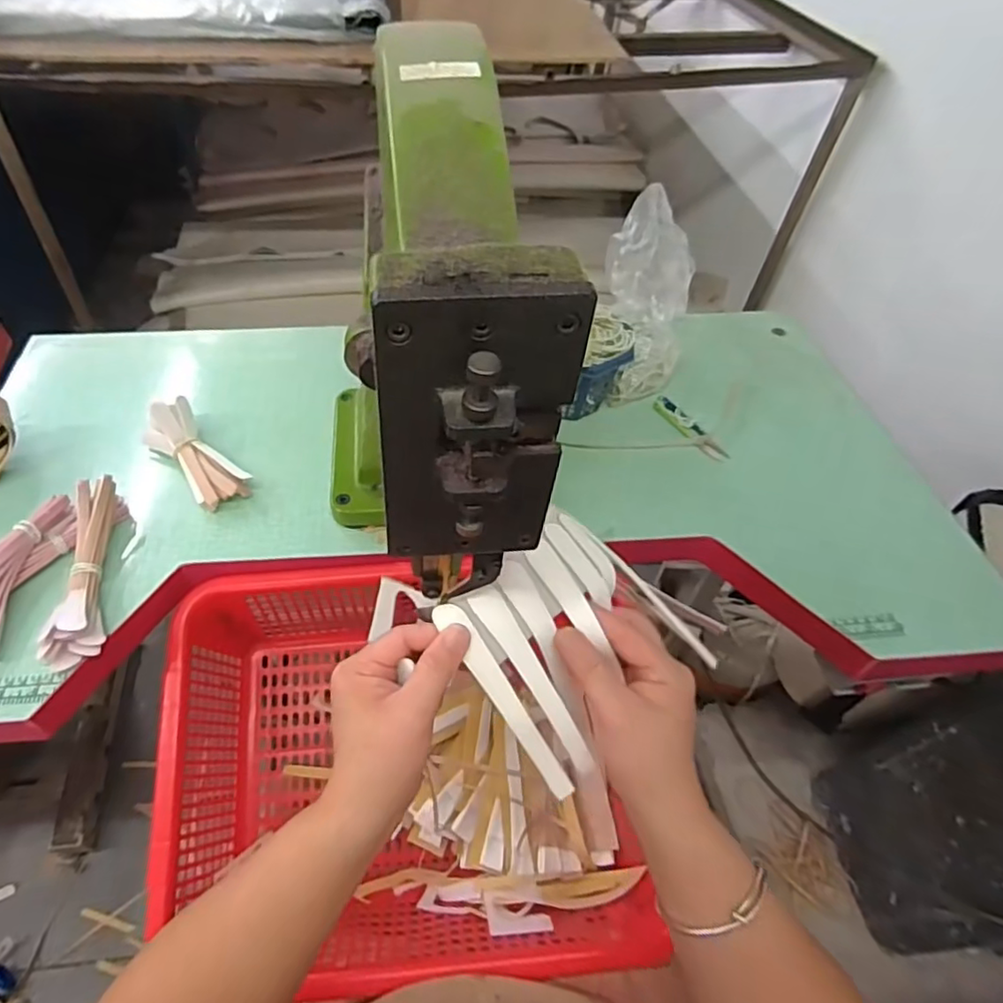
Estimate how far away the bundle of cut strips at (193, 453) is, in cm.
63.2
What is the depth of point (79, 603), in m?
0.521
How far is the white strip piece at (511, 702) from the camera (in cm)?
36.2
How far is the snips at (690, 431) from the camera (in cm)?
69.6
